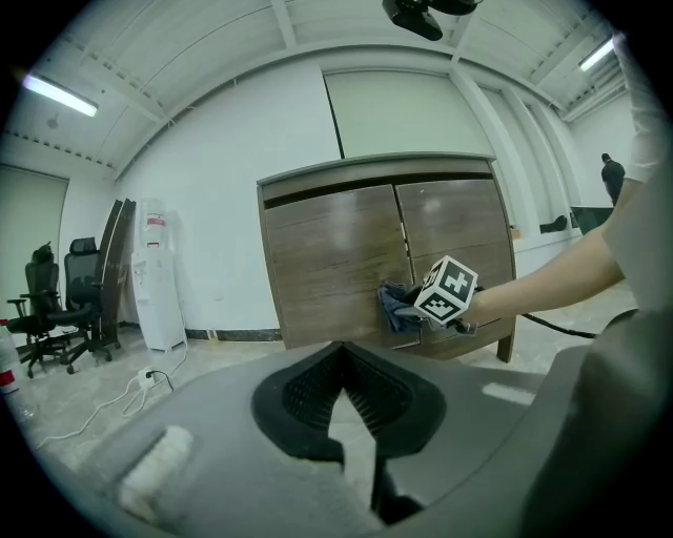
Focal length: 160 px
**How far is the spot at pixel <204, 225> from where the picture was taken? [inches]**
Approximately 39.5 in

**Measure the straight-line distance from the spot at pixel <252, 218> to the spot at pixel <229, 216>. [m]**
Approximately 0.206 m

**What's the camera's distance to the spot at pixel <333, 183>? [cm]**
Approximately 39.5 cm

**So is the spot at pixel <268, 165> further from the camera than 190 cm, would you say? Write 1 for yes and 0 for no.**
0

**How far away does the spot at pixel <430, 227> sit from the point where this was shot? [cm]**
Approximately 38.3 cm

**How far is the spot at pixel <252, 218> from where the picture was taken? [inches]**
Approximately 38.4 in

